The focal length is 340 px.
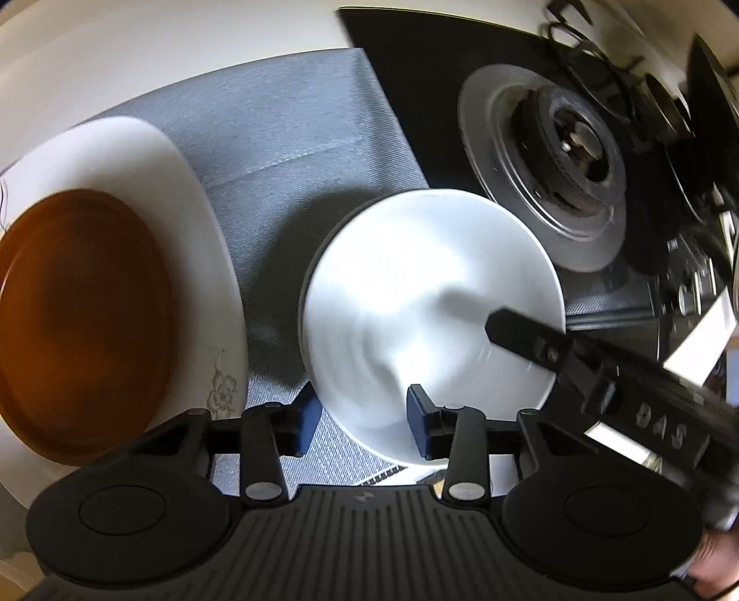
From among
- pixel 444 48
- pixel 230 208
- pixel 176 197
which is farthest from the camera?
pixel 444 48

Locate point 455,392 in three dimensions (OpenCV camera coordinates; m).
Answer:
(0.049, 0.046, 0.182)

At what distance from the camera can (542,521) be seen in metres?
0.047

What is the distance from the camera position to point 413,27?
0.754 feet

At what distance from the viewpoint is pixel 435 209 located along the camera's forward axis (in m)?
0.150

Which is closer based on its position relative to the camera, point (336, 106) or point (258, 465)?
point (258, 465)

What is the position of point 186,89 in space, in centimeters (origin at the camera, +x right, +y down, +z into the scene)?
(-11.9, -14.4, 17.1)

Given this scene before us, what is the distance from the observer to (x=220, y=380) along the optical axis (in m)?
0.145

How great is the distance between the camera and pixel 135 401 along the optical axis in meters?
0.149

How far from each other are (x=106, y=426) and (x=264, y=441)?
0.449ft

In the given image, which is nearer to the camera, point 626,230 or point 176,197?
point 176,197

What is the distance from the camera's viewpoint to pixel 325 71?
197 millimetres

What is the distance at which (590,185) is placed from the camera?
8.40 inches

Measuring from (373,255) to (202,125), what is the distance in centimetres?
13.7

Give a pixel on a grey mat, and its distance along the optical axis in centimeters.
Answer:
(295, 138), 18.9 centimeters

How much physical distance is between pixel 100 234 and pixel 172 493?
16.3 centimetres

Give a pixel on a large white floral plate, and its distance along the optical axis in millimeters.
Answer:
[202,258], 149 millimeters

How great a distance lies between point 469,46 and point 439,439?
32.7 cm

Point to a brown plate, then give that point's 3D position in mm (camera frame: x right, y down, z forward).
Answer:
(83, 323), at (-157, 9, 144)

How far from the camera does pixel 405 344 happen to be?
17.5 cm
